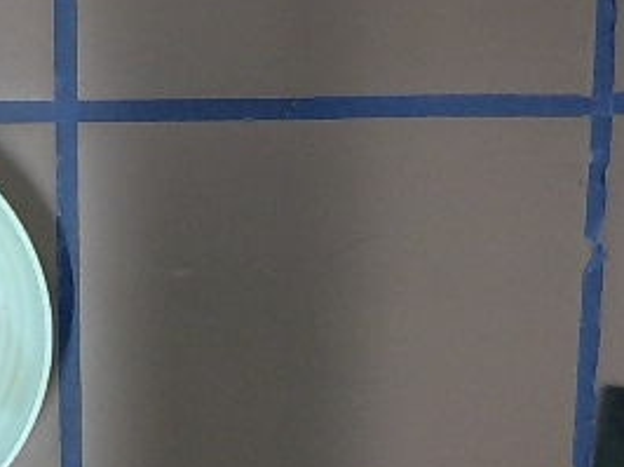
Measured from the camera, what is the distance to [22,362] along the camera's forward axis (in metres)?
0.468

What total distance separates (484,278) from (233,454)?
0.139 meters

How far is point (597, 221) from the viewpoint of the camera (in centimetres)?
51.5

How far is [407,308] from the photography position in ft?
1.667

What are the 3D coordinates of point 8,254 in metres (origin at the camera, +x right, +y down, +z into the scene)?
(-0.129, 0.009, 0.459)

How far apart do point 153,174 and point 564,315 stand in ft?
0.652

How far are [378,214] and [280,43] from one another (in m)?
0.089

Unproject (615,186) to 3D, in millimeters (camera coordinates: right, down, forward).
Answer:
(136, -22, 513)

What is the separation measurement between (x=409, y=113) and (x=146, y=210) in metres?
0.123

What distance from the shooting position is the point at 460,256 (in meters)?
0.507

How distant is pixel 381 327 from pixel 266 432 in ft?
0.234

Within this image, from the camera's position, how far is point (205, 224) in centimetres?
48.5

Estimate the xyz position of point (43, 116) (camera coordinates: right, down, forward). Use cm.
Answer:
(-11.6, -5.1, 46.3)

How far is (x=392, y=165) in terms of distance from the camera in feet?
1.618

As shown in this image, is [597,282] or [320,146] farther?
[597,282]

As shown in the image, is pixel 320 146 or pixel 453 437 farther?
pixel 453 437

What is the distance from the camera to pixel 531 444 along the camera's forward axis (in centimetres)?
53.3

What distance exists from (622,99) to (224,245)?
0.189 metres

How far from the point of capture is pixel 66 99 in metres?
0.464

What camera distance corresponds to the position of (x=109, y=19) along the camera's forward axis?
0.460 metres
